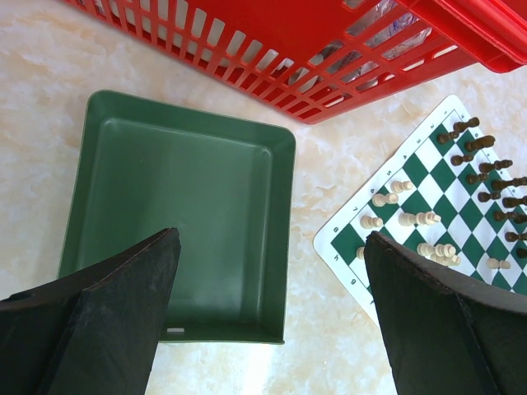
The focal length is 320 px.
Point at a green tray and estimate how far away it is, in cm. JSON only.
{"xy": [181, 189], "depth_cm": 32.7}
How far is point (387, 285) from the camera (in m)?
0.119
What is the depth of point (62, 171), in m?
0.293
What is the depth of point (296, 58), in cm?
25.8
